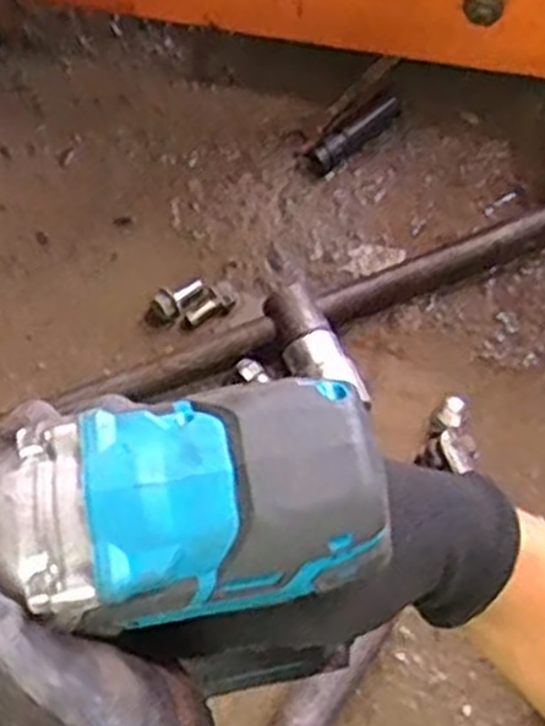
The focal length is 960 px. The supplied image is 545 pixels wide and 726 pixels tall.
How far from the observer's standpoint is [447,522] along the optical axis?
1.085 ft

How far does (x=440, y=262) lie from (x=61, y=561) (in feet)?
1.45

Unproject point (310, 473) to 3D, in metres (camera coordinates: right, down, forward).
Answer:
(0.010, 0.029, 0.260)

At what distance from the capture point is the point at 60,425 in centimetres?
27.9

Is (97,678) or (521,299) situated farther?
(521,299)

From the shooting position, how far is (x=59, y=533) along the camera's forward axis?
0.27m

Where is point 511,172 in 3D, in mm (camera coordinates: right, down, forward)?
(178, -143, 710)

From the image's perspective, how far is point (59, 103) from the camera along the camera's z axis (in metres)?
0.74

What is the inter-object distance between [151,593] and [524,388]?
1.433ft

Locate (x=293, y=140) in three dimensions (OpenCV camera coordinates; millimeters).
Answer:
(16, -168, 717)

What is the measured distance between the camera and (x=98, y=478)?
26.6 cm

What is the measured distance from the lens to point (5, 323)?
0.67m

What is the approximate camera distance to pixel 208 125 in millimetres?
730

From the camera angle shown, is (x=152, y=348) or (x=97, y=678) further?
(x=152, y=348)

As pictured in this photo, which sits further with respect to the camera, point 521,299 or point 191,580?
point 521,299

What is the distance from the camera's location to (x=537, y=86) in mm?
719

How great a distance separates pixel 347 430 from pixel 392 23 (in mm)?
494

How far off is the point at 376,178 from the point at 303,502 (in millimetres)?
481

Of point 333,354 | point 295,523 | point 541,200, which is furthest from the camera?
point 541,200

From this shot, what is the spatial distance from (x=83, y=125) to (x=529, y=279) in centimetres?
35.3

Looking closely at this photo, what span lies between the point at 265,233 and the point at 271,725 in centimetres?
32.7

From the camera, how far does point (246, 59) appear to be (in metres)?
0.73

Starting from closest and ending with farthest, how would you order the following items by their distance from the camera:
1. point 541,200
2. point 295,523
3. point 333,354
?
point 295,523 < point 333,354 < point 541,200
